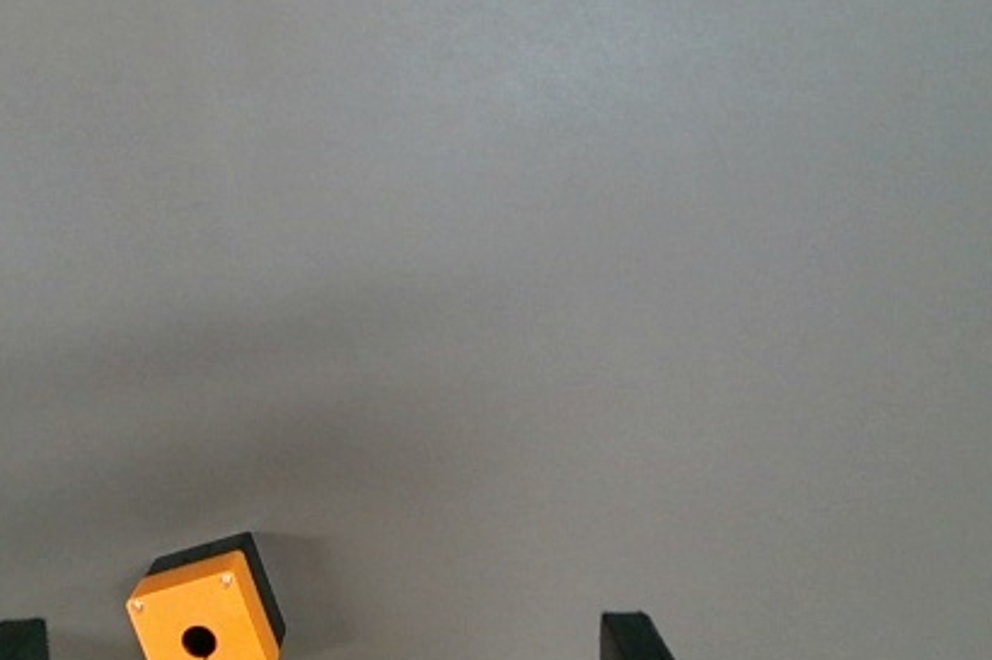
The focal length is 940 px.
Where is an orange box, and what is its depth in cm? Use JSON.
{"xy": [206, 620], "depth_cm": 58.5}
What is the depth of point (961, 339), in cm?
59.3
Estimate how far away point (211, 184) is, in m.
0.603
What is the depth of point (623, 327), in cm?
60.3
